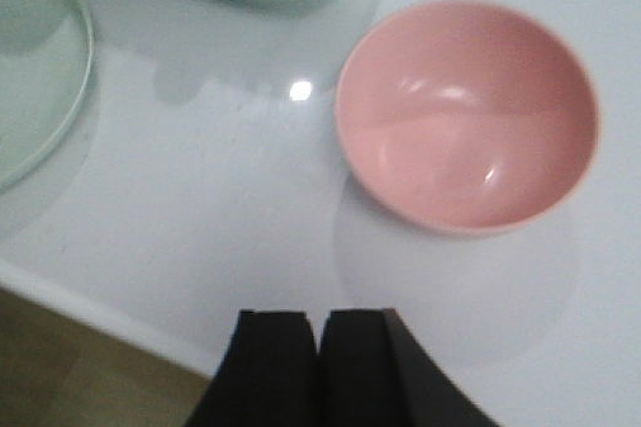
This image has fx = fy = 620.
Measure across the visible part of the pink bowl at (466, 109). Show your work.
Real span ≈ 13.0 cm
Edge pixels: (336, 105), (597, 129)
Span in pixels = sqrt((597 - 336)^2 + (129 - 105)^2) = 262 px
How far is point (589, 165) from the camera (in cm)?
30.1
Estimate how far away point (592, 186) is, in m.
0.37
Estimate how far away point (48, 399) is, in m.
1.09
